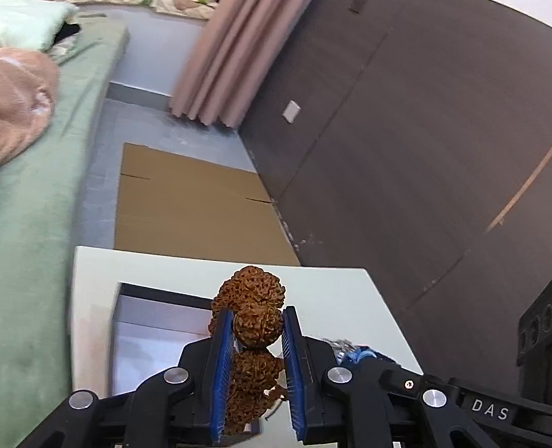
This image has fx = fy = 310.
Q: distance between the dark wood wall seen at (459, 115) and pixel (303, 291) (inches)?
28.7 inches
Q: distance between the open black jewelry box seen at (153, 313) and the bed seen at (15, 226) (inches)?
7.5 inches
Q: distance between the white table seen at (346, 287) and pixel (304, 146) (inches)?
37.8 inches
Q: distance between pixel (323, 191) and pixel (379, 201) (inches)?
10.8 inches
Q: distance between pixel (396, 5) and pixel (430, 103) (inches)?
19.9 inches
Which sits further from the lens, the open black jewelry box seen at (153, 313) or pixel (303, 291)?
pixel (303, 291)
